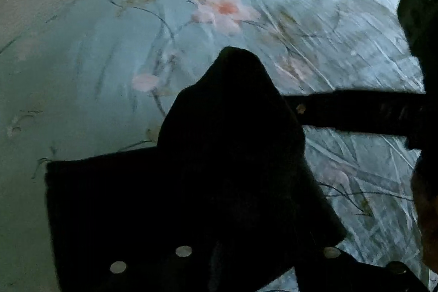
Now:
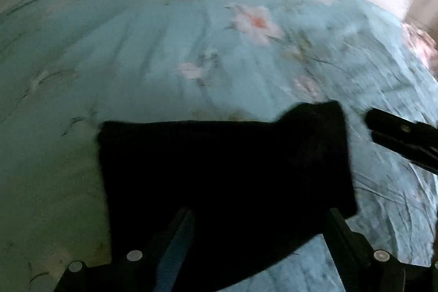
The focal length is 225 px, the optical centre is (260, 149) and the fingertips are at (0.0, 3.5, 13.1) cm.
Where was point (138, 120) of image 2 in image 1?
[86, 153]
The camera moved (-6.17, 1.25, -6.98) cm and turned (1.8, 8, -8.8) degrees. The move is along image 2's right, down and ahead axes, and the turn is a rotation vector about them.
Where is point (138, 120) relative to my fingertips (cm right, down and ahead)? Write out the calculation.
Match in image 1: (86, 153)
Lens distortion: too large to triangulate
Depth by eye ~ 24.1 cm
Right of the camera ~ -14.7 cm
Down from the camera ~ -3.5 cm
Offset = (right, down, depth) - fingertips = (-14.7, -3.5, 24.1) - (0.0, 3.5, 13.1) = (-14.7, -7.0, 11.0) cm
Between the fingers? no
